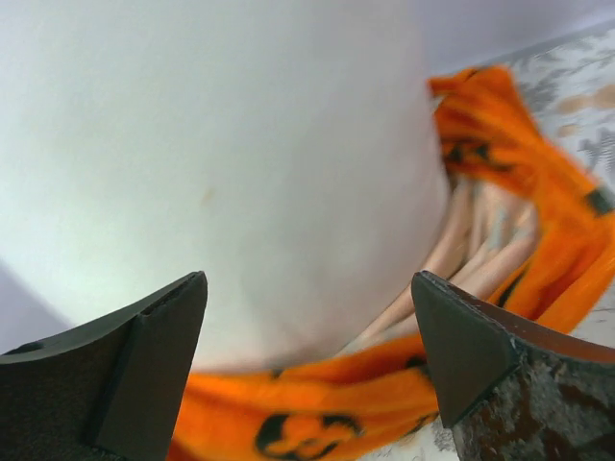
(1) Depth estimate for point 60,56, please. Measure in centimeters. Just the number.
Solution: 19.0
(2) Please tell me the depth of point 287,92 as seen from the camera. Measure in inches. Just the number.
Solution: 9.1
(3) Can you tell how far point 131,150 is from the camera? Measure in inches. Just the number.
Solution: 8.4
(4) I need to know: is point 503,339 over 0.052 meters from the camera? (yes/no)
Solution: yes
